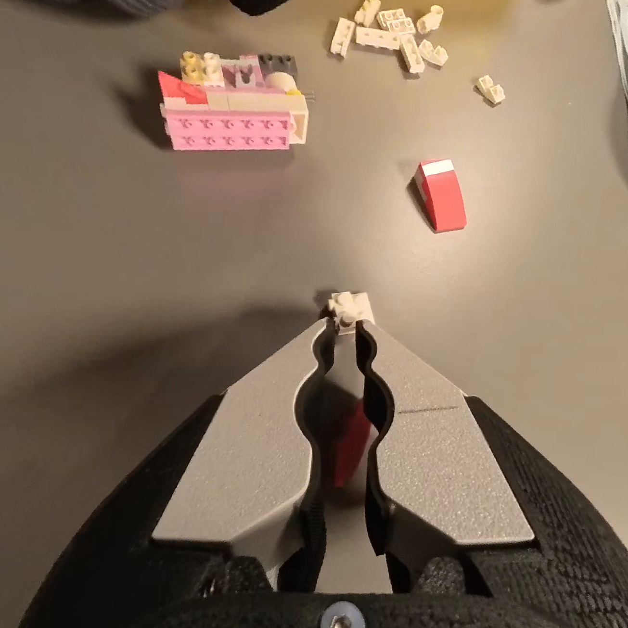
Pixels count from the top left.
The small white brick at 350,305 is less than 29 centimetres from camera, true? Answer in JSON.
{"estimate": true}
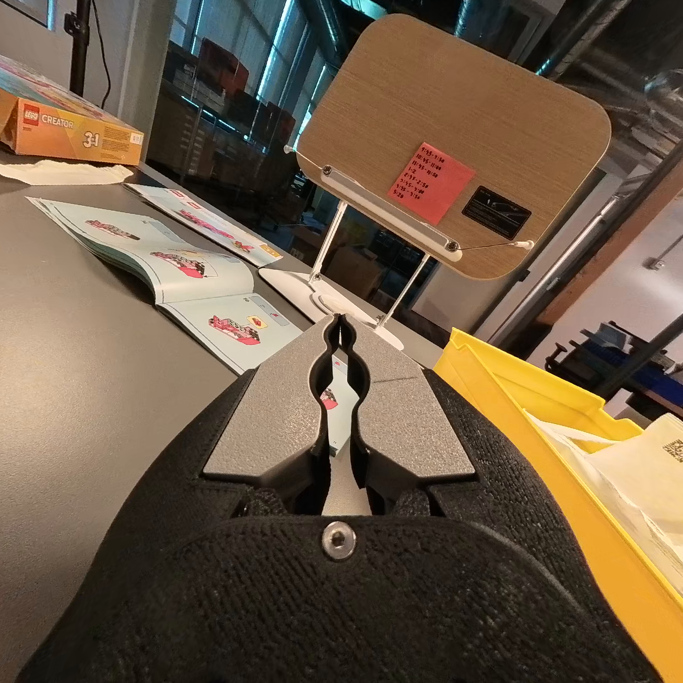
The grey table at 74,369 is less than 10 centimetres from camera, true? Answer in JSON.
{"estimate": false}
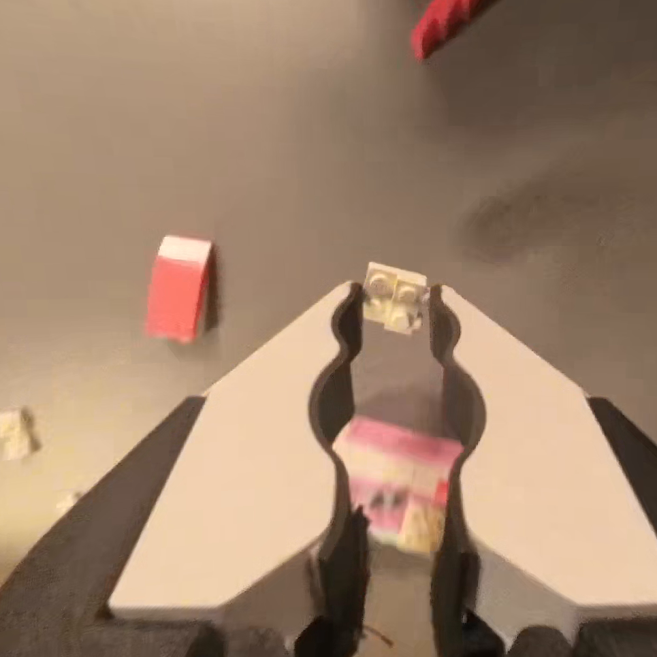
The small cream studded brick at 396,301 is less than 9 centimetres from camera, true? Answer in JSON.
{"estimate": false}
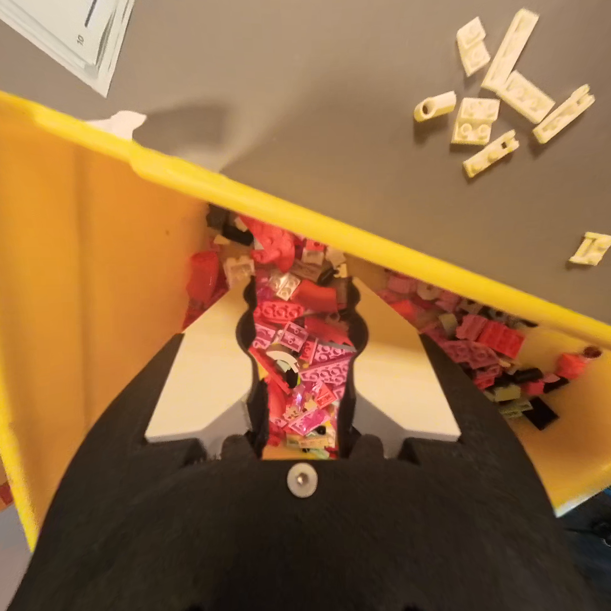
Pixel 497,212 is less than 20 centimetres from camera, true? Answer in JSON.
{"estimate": true}
